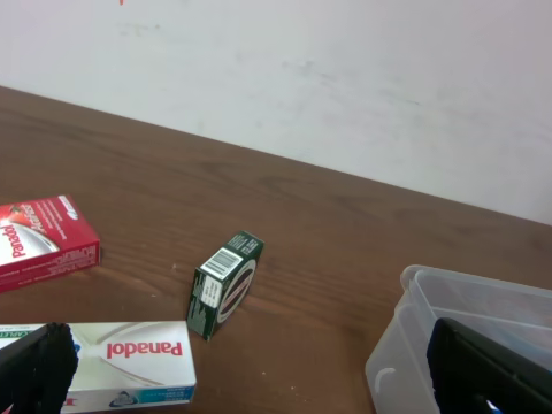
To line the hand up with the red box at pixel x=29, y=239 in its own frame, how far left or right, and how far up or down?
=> 6.5 inches to the left, 3.0 inches down
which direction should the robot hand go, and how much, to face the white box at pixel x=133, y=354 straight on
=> 2.7 inches to the left, 4.5 inches down
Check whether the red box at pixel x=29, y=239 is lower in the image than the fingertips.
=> no
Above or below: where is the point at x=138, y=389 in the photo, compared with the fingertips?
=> below
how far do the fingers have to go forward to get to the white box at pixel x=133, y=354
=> 3.9 inches
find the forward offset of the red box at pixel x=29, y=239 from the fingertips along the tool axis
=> 7.0 inches
